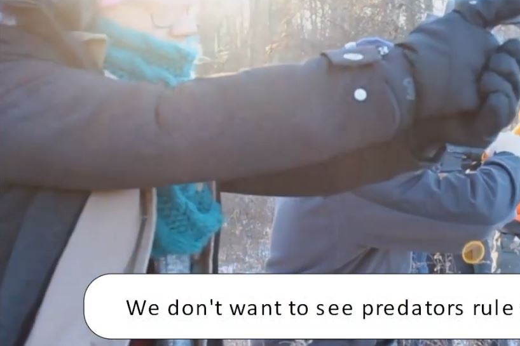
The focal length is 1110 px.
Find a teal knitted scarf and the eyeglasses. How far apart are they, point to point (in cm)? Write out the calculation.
Teal knitted scarf: at (172, 201), depth ≈ 179.2 cm
Eyeglasses: at (171, 15), depth ≈ 184.7 cm
Difference across the image ≈ 30.7 cm
Depth difference = 184.7 - 179.2 = 5.5 cm
Total distance = sqrt(difference across the image^2 + depth difference^2) = sqrt(30.7^2 + 5.5^2) = 31.2 cm
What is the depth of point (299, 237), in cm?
253.8
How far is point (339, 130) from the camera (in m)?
1.589
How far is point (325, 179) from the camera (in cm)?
183.5
